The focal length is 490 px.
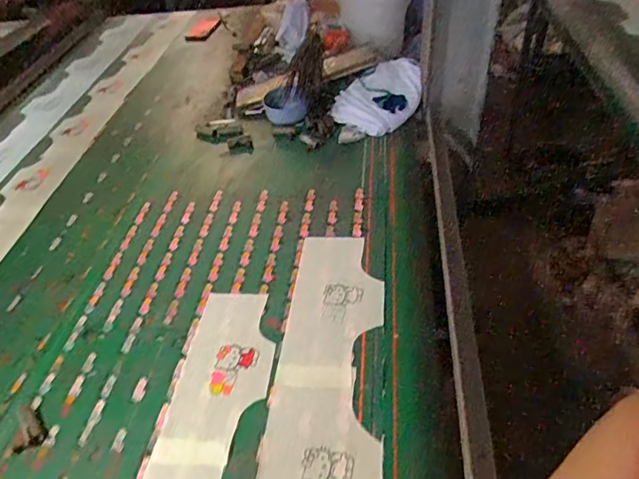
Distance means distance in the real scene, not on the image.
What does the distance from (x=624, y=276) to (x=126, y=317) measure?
1.006m

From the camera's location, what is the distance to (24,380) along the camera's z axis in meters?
0.745

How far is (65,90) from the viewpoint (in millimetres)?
1407

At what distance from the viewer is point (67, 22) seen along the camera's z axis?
7.598ft

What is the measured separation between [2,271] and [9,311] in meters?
0.115

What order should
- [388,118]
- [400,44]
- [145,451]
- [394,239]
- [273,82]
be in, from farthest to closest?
[400,44], [273,82], [388,118], [394,239], [145,451]

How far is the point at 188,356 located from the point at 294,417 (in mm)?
201

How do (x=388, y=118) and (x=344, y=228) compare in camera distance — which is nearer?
(x=344, y=228)

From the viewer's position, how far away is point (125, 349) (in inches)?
30.44

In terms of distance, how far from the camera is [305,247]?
0.888m

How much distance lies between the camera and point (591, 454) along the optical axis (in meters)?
0.433

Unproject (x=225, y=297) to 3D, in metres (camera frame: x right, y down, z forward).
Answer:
(-0.159, 0.099, 0.826)

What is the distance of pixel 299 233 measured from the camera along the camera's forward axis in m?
0.919

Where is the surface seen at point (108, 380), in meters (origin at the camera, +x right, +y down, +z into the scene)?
(-0.318, 0.213, 0.735)

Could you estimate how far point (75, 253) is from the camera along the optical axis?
93.6cm

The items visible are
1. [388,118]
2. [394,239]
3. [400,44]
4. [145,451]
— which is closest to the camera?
[145,451]

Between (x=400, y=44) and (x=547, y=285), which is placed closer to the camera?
(x=547, y=285)

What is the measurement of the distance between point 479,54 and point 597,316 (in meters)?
0.684

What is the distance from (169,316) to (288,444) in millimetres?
308

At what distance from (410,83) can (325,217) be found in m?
0.403

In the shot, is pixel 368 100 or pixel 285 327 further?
pixel 368 100

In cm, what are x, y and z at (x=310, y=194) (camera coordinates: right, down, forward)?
(-1.7, -9.2, 100.0)

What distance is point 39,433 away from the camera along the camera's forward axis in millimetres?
668
